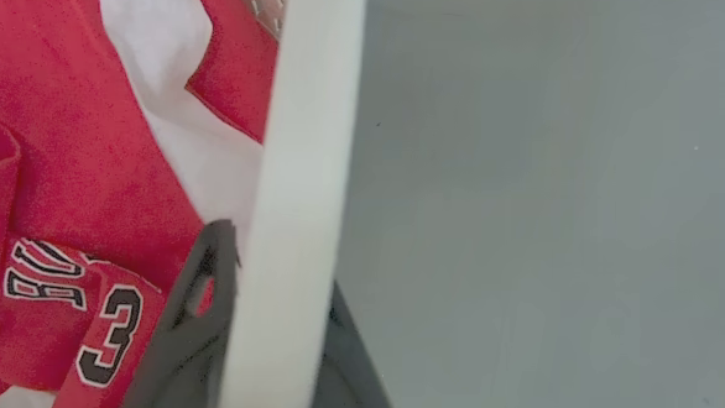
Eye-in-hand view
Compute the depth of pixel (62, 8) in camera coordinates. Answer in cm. 15.9
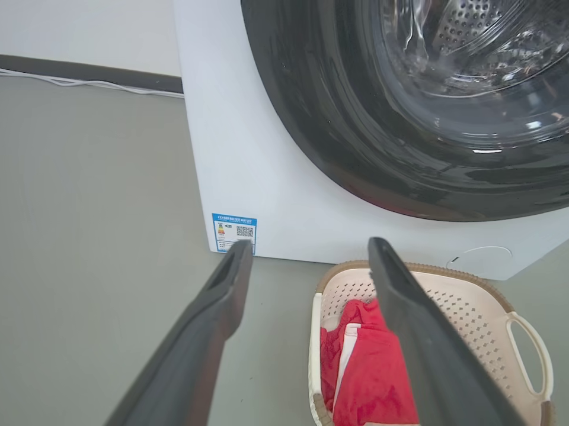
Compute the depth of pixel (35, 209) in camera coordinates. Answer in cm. 66.5
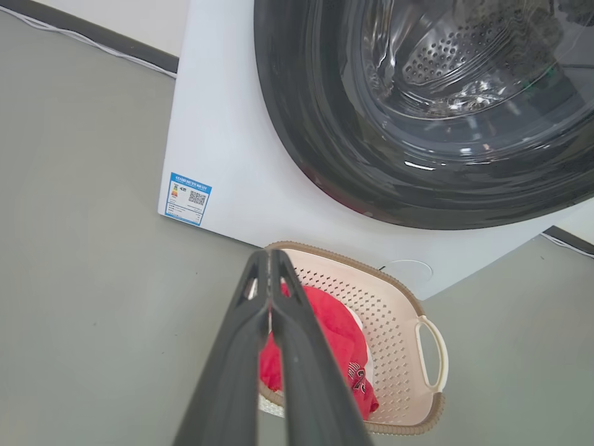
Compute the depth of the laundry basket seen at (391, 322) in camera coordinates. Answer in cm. 57.0
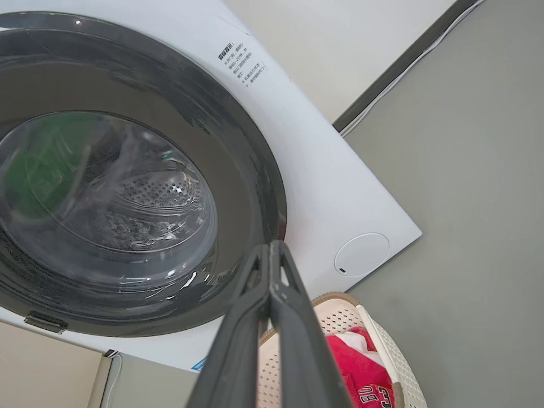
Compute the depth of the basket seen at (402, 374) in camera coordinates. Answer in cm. 33.9
